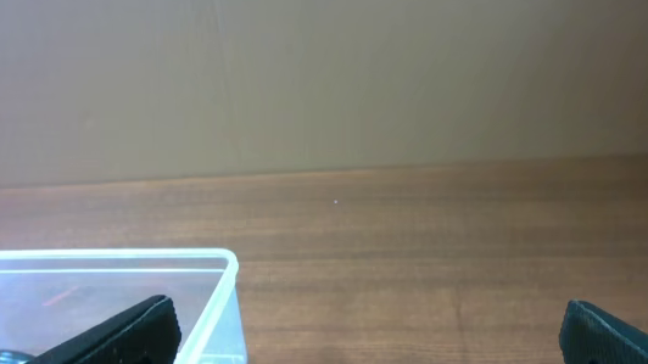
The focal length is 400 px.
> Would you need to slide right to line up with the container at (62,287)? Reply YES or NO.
NO.
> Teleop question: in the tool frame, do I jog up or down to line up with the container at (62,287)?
Down.
